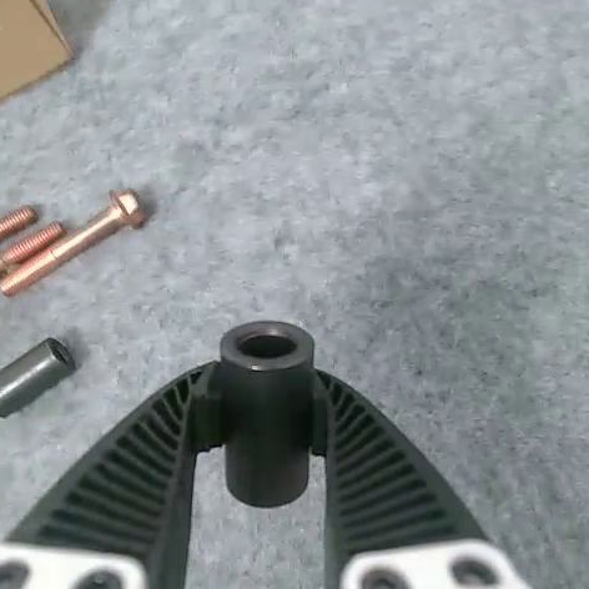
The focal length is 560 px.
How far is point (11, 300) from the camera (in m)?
0.26
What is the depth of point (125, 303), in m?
0.25
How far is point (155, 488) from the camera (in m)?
0.09
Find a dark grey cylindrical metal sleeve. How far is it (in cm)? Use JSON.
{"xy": [266, 426], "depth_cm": 11.5}
